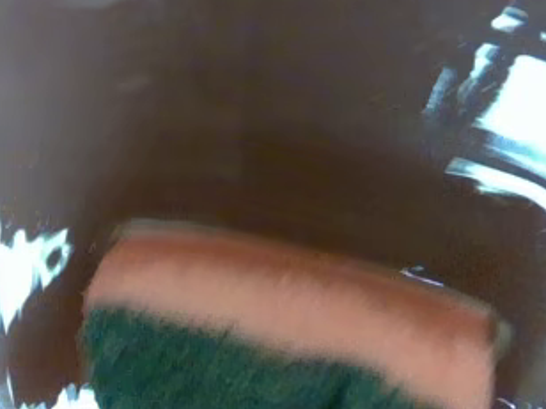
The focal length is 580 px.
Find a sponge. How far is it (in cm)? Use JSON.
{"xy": [293, 365], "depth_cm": 7.4}
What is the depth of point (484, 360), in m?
0.07
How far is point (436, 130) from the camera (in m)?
0.08
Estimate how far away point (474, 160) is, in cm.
8.1
